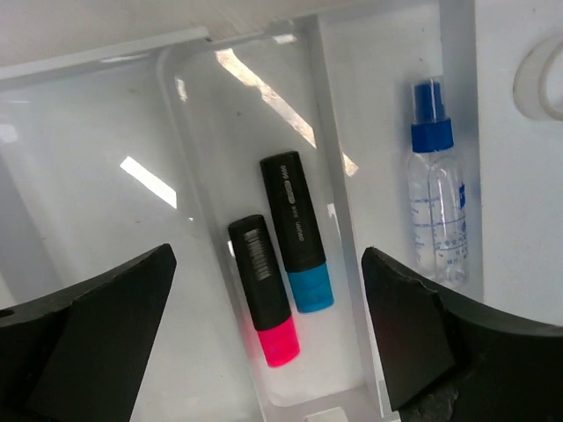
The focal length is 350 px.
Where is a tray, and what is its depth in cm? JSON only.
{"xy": [88, 158], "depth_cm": 19.8}
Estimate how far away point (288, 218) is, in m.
0.208
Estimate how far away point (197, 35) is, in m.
0.152
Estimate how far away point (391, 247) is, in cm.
23.8
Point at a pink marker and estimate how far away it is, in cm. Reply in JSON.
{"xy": [264, 303], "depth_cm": 21.8}
